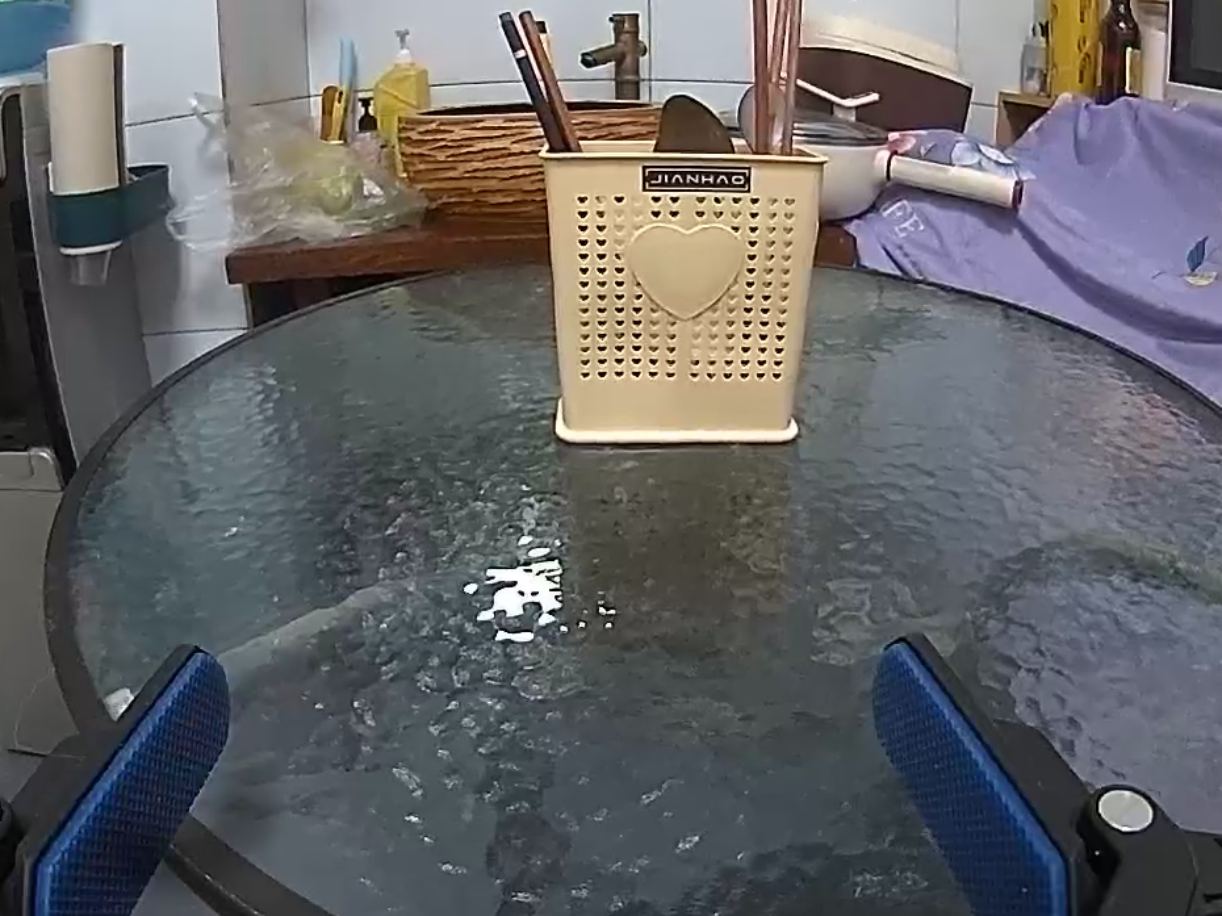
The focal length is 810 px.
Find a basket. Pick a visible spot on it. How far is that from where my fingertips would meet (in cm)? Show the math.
Where the fingertips would meet: at (552, 624), depth ≈ 13.1 cm
Basket: at (682, 262), depth ≈ 39.0 cm
Forward = object depth - fingertip depth = 39.0 - 13.1 = 25.9 cm
Right of the fingertips ≈ 6.4 cm
Down from the fingertips ≈ -11.0 cm
Total distance = √(forward² + right² + down²) = √(25.9² + 6.4² + (-11.0)²) = 28.9 cm
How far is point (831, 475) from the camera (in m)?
0.400
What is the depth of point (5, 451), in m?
0.796
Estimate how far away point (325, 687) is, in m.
0.269
